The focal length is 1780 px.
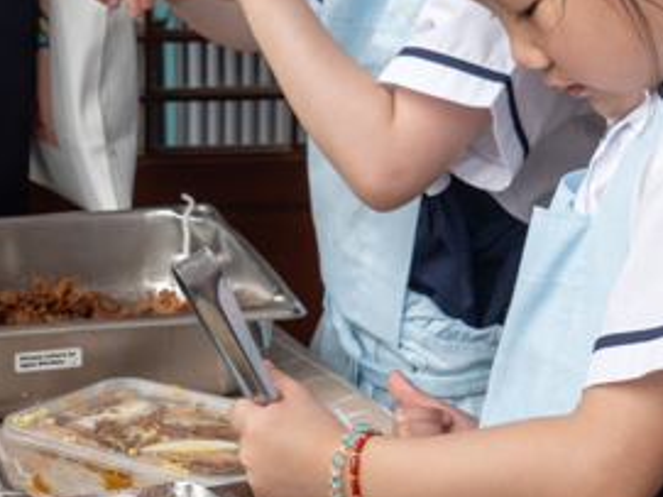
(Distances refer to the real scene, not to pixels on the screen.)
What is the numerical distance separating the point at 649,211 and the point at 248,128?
192cm

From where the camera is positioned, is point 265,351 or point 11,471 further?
point 265,351

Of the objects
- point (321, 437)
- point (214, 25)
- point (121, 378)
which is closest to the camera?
point (321, 437)

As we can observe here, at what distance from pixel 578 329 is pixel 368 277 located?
0.54 meters

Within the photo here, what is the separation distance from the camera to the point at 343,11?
75.9 inches

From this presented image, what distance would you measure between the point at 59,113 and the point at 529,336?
860 mm

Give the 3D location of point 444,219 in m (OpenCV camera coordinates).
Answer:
(0.12, -0.03, 1.85)

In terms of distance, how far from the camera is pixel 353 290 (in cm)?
191

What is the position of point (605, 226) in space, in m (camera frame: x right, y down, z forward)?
(0.21, -0.02, 1.35)

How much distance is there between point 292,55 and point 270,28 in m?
0.04

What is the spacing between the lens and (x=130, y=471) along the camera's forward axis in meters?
1.42

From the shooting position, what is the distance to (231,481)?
1.33 meters

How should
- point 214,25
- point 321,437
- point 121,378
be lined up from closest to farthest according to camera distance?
point 321,437, point 121,378, point 214,25

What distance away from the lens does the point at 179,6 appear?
199 centimetres

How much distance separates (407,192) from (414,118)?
3.3 inches

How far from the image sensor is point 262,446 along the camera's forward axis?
4.28 ft

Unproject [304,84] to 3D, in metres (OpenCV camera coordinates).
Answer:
(-0.03, -0.16, 1.72)

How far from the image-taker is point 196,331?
1.64 m

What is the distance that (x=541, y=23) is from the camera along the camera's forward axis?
1.33m

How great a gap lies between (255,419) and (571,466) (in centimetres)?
25

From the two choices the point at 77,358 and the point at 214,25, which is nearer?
the point at 77,358

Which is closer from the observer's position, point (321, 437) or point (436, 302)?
point (321, 437)

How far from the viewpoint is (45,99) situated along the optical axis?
2124mm
